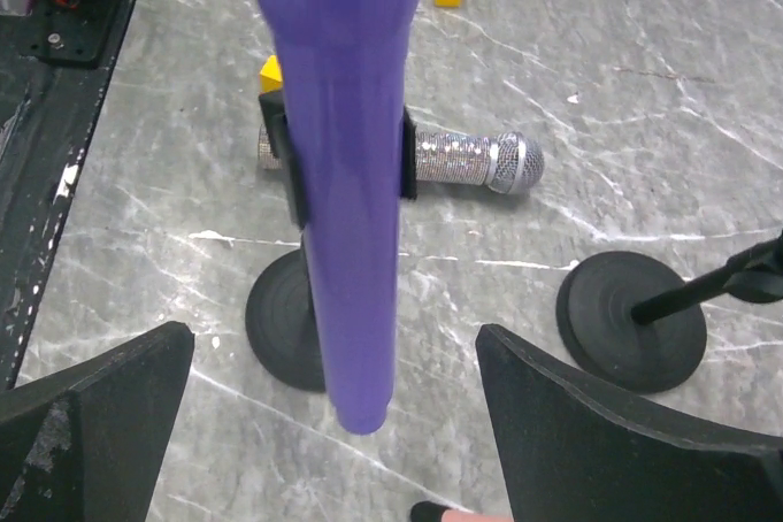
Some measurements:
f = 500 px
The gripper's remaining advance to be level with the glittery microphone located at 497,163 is 240 millimeters.
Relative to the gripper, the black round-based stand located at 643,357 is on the right.
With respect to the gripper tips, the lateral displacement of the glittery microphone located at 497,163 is 122 millimeters to the right.
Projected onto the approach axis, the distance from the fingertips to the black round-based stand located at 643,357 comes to 110 millimeters.
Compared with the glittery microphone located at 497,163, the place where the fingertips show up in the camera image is lower.
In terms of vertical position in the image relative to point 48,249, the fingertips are further down.
